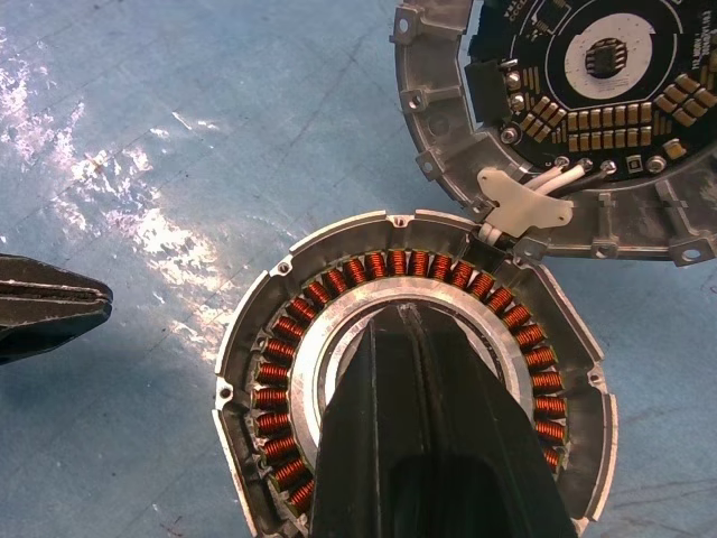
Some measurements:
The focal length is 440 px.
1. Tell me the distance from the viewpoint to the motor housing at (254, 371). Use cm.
around 11.5 centimeters
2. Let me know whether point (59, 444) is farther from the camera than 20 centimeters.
nope
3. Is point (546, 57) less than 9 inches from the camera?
yep
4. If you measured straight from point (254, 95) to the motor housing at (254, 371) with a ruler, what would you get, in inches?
around 4.8 inches
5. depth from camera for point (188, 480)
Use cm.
around 13.0 centimeters
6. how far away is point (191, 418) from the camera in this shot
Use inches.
around 5.4 inches
